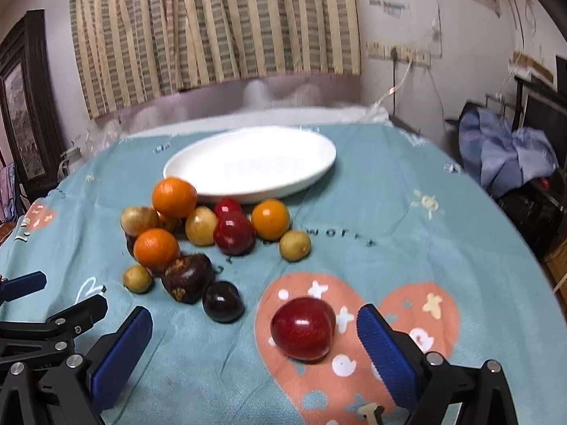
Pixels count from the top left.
Measure the width of the dark cherry at x=222, y=302 from the image.
A. 0.028 metres
B. 0.016 metres
A
Is the dark cherry at x=222, y=302 nearer the camera than the cloth at x=407, y=237, or is it the reverse?
A. the dark cherry
B. the cloth
A
From this vantage point, how far off is the plate?
A. 0.266 metres
B. 0.381 metres
C. 0.780 metres
D. 0.545 metres
B
